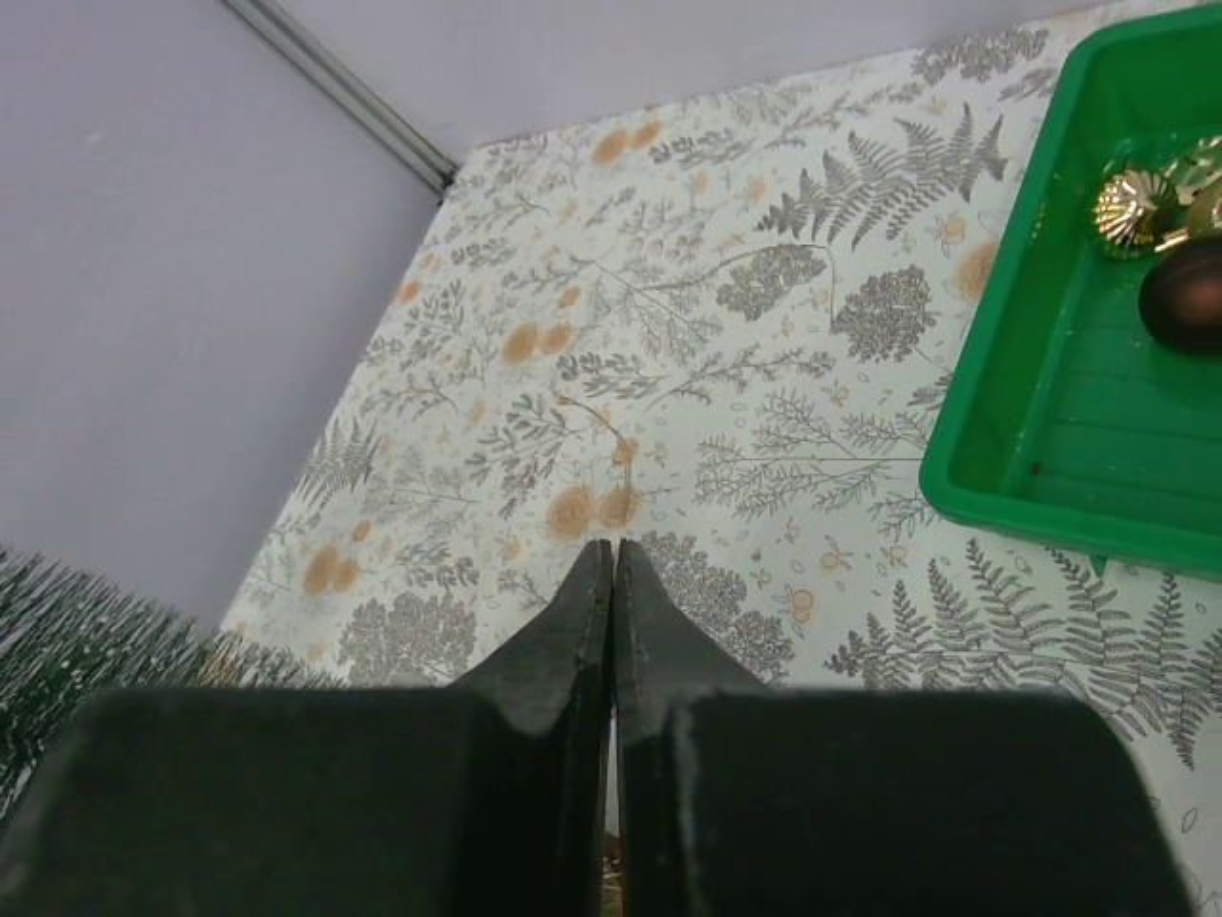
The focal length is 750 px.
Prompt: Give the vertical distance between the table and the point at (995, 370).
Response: Its height is 5.0 cm.

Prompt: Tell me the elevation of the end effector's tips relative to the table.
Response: The tips are 23.6 cm up.

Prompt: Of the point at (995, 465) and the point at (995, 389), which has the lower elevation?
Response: It's the point at (995, 465).

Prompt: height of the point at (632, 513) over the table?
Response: It's 0.0 cm up.

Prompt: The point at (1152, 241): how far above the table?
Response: Its height is 1.6 cm.

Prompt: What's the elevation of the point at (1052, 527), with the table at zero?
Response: It's 6.2 cm up.

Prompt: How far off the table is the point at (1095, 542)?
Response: Its height is 6.1 cm.

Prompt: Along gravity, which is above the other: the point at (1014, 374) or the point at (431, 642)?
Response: It's the point at (1014, 374).

